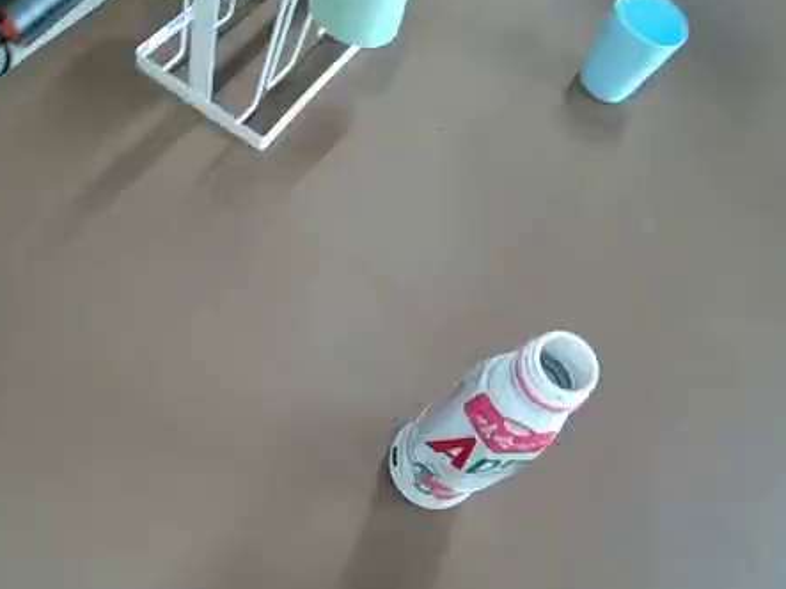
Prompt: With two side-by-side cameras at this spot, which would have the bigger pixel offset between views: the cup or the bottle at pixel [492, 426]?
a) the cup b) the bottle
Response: b) the bottle

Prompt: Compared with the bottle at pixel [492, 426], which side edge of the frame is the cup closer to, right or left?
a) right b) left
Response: a) right

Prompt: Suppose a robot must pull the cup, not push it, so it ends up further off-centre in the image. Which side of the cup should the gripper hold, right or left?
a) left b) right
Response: b) right

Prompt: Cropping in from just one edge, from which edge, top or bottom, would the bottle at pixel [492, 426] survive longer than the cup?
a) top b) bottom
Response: a) top

